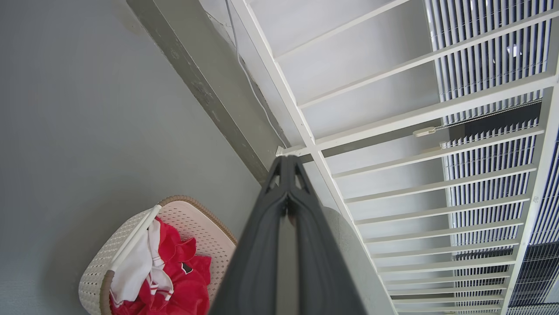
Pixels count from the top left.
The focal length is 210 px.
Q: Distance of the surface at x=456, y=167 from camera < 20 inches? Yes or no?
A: no
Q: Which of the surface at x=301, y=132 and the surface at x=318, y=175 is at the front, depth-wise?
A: the surface at x=301, y=132
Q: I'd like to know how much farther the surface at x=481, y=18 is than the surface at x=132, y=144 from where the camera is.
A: 4.2 inches
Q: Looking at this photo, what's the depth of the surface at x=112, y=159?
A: 17.3 inches
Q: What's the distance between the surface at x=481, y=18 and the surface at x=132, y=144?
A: 39.8 inches
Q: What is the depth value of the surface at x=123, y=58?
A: 20.4 inches
